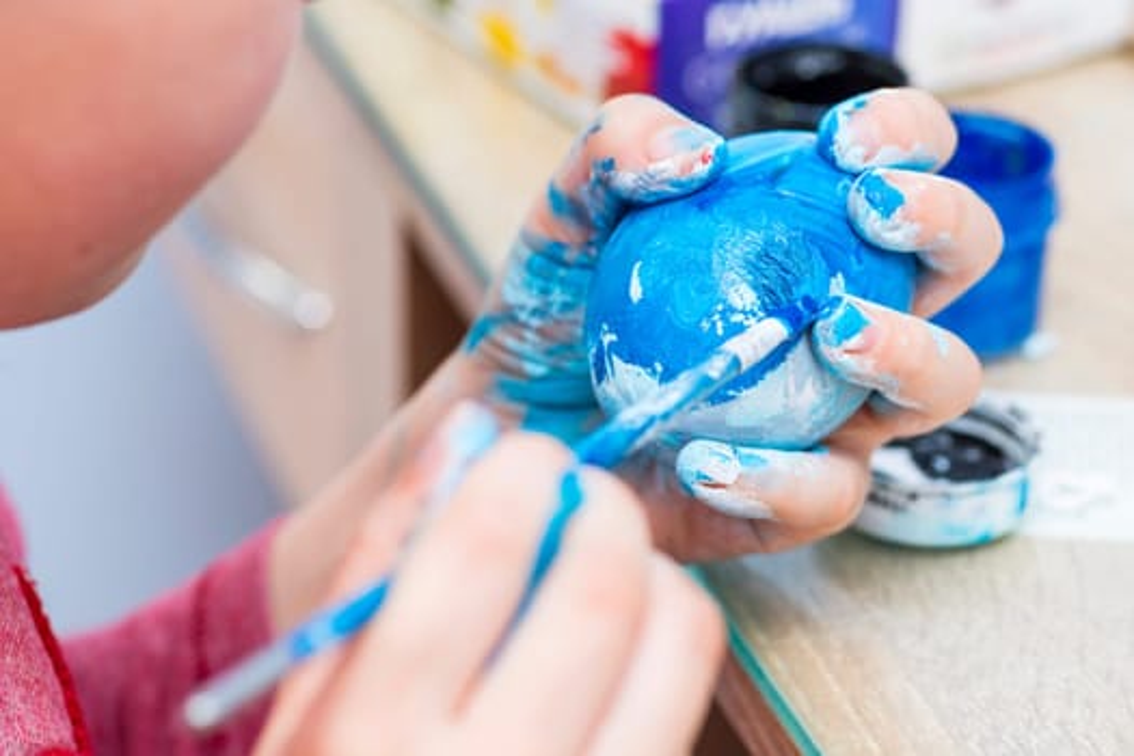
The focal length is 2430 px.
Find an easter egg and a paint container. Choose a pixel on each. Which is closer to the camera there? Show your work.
Easter egg: pixel (737, 288), depth ≈ 42.5 cm
Paint container: pixel (1024, 225), depth ≈ 52.1 cm
Comparison: 42.5 < 52.1
Closer: easter egg
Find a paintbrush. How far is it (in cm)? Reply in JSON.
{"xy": [586, 452], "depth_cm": 38.3}
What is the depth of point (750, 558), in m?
0.471
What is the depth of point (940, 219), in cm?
43.6
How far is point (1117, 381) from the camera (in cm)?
51.8
